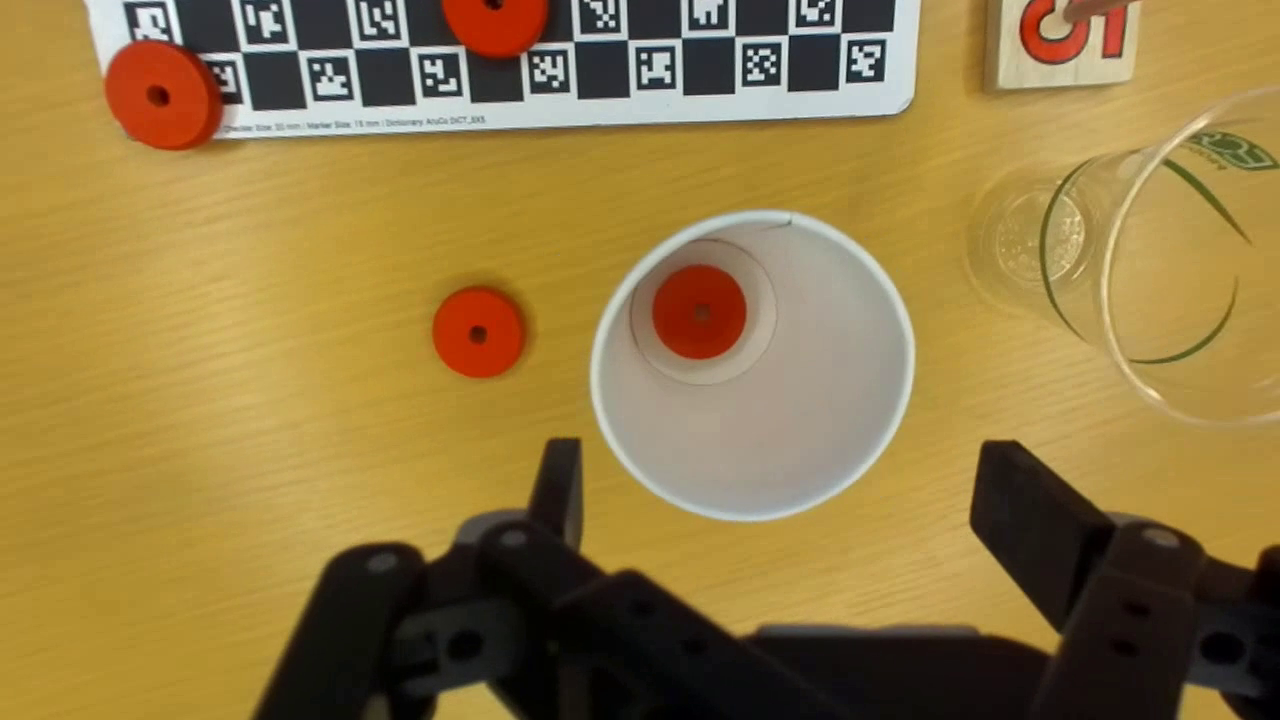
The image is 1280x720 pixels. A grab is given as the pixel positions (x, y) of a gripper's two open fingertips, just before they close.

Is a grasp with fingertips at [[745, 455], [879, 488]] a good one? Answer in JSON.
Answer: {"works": false, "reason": "finger_hits_object"}

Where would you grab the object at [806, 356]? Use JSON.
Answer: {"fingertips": [[625, 205], [905, 287]]}

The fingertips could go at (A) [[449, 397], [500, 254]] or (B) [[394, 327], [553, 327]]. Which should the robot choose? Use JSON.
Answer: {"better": "A", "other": "blocked"}

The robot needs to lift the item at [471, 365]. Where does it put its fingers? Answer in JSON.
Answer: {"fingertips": [[485, 395], [490, 261]]}

